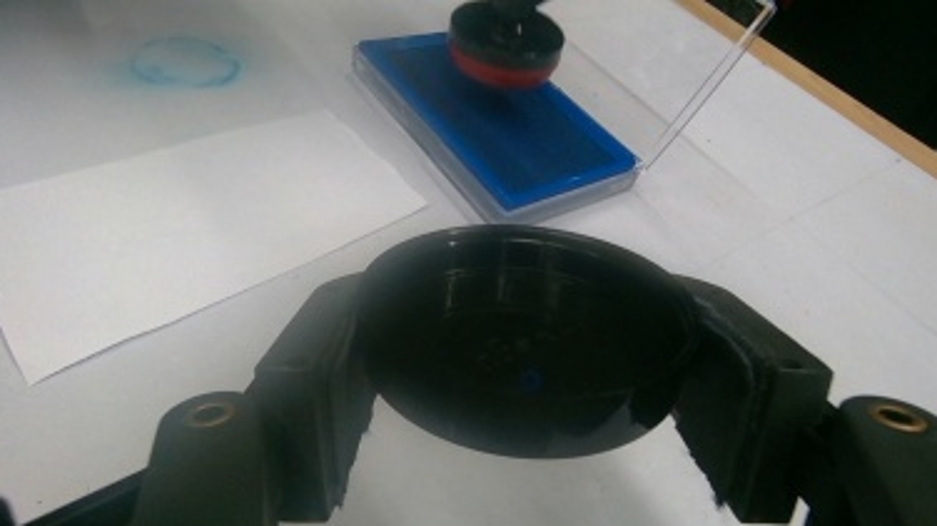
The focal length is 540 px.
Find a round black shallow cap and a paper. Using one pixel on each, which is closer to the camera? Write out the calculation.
Round black shallow cap: pixel (529, 330), depth ≈ 12.3 cm
Paper: pixel (110, 245), depth ≈ 18.9 cm
Comparison: 12.3 < 18.9
Answer: round black shallow cap
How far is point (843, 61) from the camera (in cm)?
155.3
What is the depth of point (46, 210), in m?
0.193
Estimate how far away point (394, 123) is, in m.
0.267
